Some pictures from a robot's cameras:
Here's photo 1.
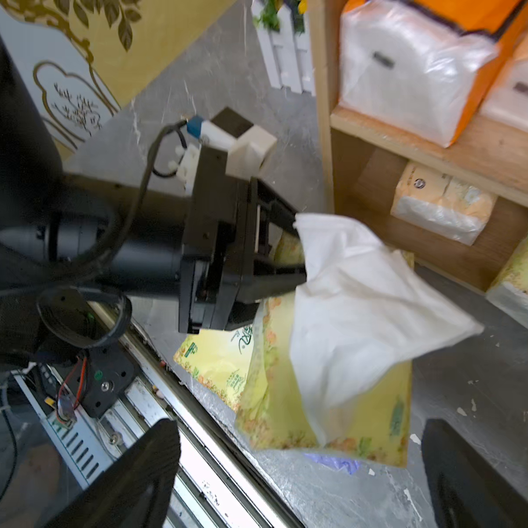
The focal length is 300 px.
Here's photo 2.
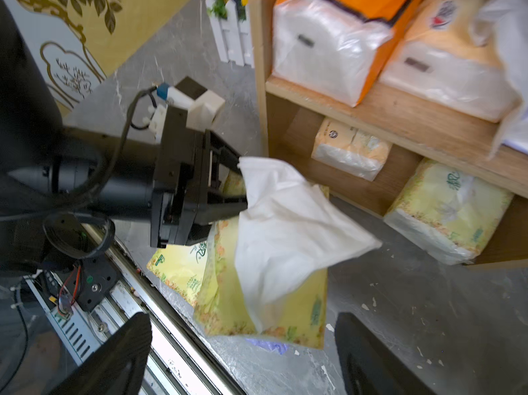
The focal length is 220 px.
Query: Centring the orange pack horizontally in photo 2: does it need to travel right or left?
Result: Left
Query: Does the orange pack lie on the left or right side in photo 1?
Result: Right
